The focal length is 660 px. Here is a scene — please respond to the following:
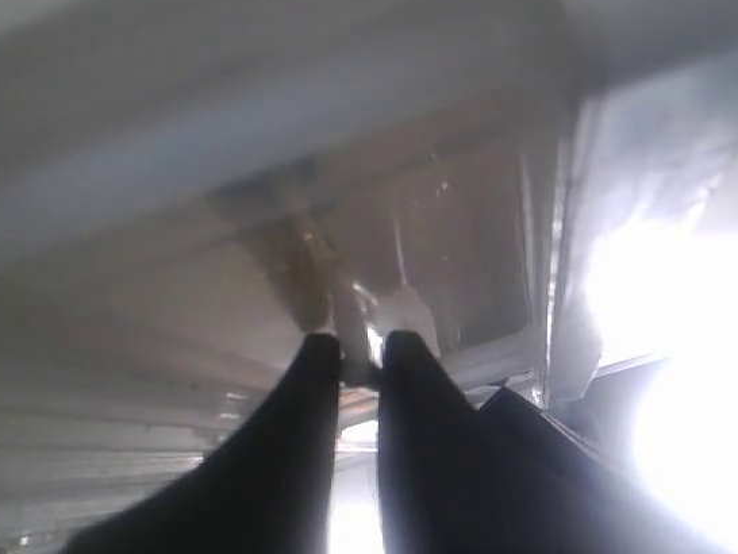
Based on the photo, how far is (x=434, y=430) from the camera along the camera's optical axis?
0.286 ft

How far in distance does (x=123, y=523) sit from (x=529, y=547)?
3.5 centimetres

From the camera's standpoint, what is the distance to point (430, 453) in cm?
8.1

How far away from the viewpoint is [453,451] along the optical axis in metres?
0.081

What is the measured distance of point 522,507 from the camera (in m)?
0.067

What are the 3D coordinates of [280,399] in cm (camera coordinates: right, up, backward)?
(-1.2, -1.6, -9.2)

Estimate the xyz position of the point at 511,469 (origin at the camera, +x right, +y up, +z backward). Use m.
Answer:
(0.015, -0.021, -0.074)

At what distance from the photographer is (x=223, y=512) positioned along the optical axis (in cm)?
6.3

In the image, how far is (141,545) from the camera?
0.181 feet

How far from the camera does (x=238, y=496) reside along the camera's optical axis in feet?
0.218

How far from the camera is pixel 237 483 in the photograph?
0.070m

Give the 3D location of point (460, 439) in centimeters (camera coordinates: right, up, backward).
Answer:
(1.1, -2.0, -8.5)

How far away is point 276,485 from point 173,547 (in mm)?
16

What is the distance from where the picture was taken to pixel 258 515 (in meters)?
0.062
